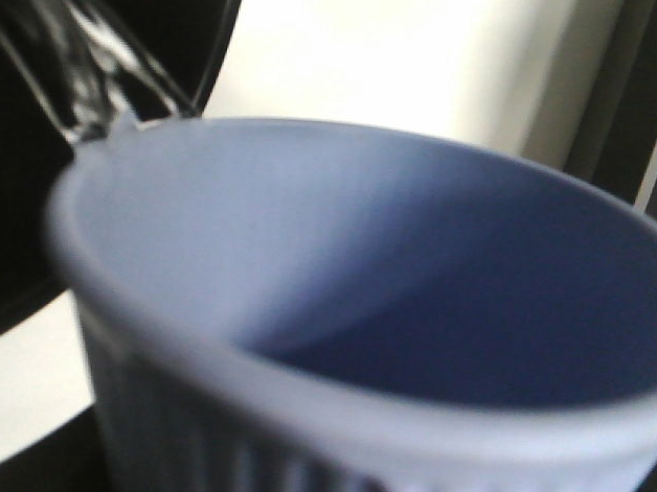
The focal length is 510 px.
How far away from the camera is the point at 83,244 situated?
0.208ft

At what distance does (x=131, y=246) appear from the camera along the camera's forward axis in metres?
0.079

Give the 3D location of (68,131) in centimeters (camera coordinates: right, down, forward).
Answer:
(-6.8, -3.0, 13.5)

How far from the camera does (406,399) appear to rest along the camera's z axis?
9.4cm

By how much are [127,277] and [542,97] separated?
1.032 feet

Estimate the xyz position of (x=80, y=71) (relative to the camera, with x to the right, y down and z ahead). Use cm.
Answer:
(-6.6, -4.6, 13.7)

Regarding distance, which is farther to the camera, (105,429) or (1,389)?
(1,389)

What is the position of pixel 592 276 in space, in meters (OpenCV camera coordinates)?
(0.046, 0.005, 0.089)

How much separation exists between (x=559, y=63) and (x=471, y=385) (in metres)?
0.297

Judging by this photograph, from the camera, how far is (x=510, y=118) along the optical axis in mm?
327

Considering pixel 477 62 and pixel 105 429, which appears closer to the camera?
pixel 105 429

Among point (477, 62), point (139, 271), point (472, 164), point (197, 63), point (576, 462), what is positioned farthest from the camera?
point (477, 62)

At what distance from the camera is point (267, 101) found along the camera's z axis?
1.116 ft

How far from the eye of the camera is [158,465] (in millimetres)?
62

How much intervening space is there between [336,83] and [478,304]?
0.862 feet

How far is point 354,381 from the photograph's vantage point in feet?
0.395

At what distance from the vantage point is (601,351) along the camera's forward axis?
83 mm

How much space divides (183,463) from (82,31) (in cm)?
12.2

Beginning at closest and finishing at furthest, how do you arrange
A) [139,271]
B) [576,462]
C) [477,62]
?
1. [576,462]
2. [139,271]
3. [477,62]

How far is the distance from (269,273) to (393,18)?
0.277 m

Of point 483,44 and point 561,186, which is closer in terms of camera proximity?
point 561,186

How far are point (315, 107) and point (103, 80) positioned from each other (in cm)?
21.4

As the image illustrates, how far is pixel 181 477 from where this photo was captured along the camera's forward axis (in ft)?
0.211
